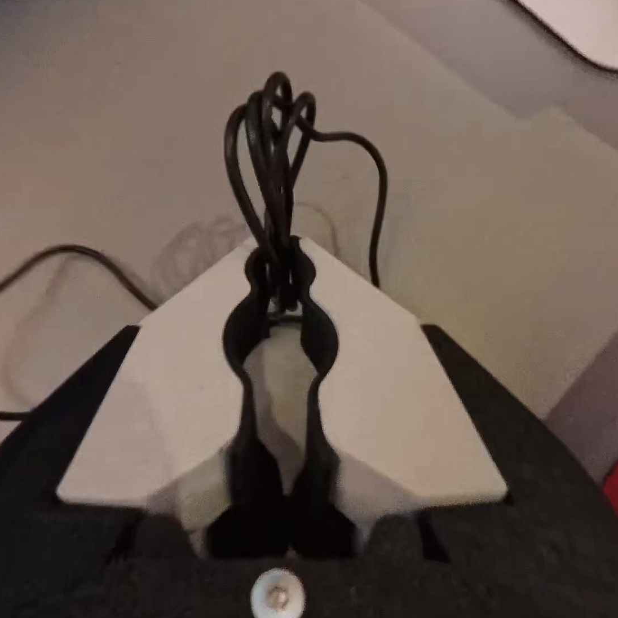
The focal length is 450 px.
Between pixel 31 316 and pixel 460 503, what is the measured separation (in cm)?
18.1

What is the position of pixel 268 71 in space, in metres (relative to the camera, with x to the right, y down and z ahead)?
(-0.021, -0.117, 0.216)

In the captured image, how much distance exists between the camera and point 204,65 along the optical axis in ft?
0.695

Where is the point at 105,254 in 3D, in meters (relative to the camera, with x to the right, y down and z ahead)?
(-0.088, -0.024, 0.190)

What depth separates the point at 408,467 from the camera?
7.0cm

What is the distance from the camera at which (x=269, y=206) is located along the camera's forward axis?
0.124 metres

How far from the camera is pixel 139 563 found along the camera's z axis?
54mm

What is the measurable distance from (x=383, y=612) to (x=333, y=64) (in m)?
0.230

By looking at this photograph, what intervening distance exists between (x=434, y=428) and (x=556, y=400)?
0.509 ft

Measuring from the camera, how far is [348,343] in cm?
9.2

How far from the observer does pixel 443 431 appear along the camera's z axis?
0.075 metres

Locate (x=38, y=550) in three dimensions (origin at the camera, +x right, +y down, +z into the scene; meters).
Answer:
(-0.035, 0.031, 0.058)

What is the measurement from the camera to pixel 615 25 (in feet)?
0.787

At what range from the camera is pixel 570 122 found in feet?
0.757

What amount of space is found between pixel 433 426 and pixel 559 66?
9.54 inches

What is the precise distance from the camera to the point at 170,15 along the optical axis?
0.703 ft
